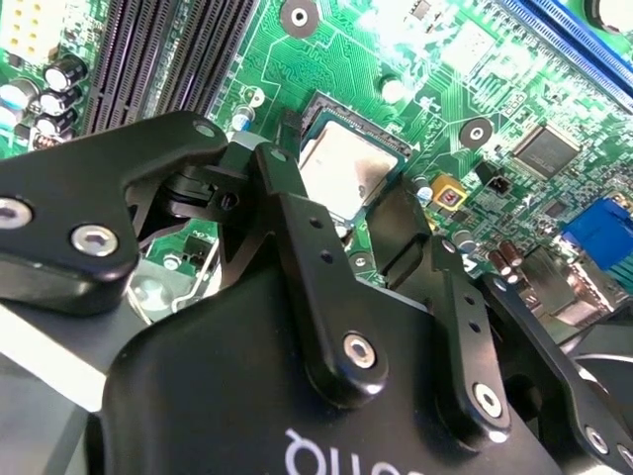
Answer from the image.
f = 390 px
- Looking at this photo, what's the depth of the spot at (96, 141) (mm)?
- about 82 mm
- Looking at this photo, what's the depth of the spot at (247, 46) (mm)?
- about 124 mm
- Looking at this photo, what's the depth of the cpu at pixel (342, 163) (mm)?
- about 145 mm
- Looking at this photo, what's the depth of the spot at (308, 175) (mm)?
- about 148 mm
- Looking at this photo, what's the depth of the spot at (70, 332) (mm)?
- about 61 mm
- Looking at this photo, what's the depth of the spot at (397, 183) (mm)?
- about 149 mm
